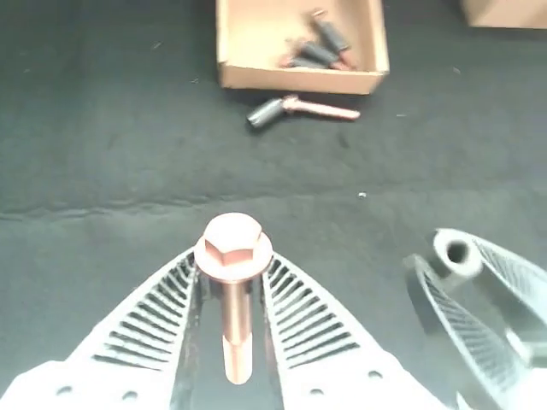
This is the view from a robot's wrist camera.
distance between point 84,239 and the copper bolt at 232,294: 26.4 cm
dist point 343,185 to point 377,165: 4.3 cm
estimated depth of point 8,58: 38.1 cm
nearest pick (point 343,185, the copper bolt at 232,294): the copper bolt at 232,294
point 377,165 z-depth: 38.6 cm
point 84,239 camera distance: 33.4 cm
lens-to-point 329,36 distance: 41.3 cm
